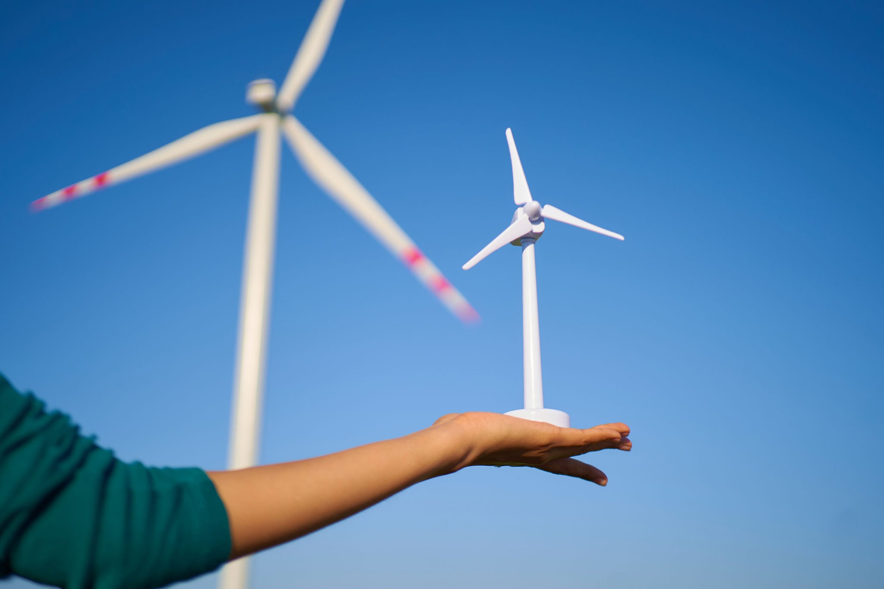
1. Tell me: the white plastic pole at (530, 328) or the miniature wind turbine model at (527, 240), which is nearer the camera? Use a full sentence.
Of the white plastic pole at (530, 328) and the miniature wind turbine model at (527, 240), the one in front from the camera's view is the white plastic pole.
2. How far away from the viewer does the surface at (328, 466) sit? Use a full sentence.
Along the camera's viewing axis, the surface at (328, 466) is 0.154 meters out.
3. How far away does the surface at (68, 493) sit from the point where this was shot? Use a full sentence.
The scene depth at the surface at (68, 493) is 0.140 meters.
